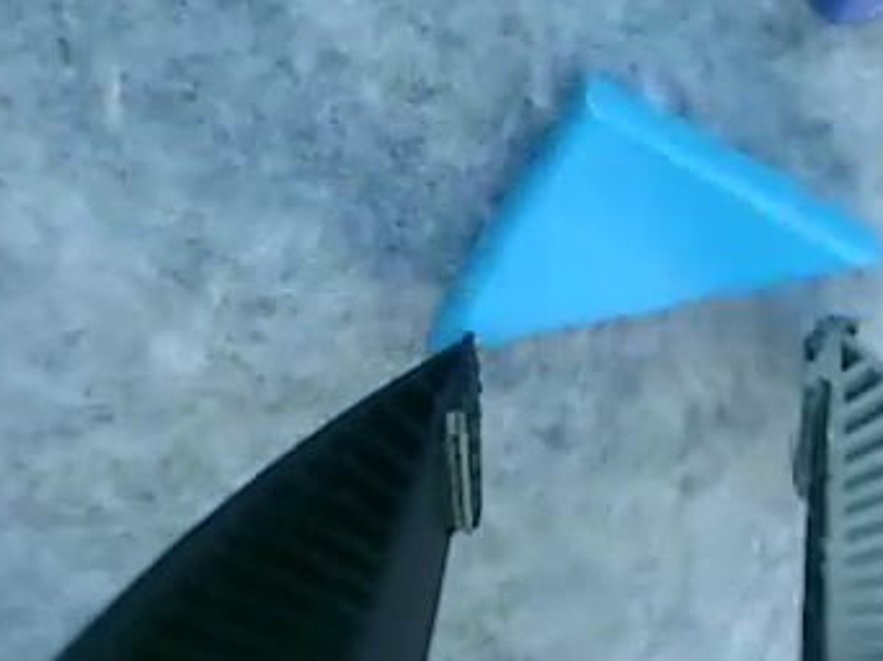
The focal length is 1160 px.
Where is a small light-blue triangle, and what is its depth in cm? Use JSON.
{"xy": [641, 223], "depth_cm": 11.3}
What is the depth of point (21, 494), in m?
0.143
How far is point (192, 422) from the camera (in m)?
0.137
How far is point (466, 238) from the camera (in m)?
0.124
